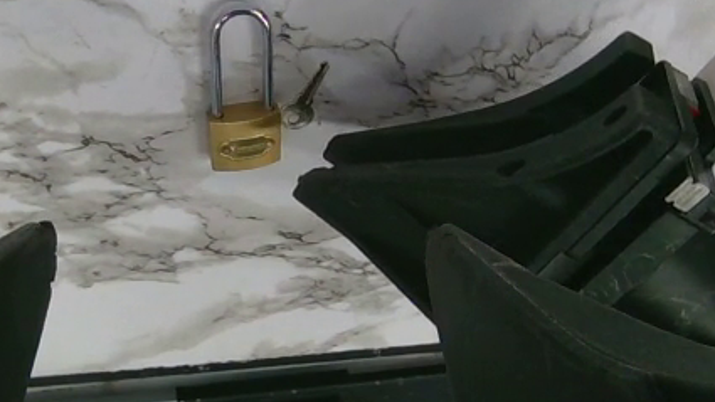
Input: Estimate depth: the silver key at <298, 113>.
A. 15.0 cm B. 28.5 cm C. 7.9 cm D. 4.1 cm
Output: B.
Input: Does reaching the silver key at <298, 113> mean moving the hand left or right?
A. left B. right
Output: B.
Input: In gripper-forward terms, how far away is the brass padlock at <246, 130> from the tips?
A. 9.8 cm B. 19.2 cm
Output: A.
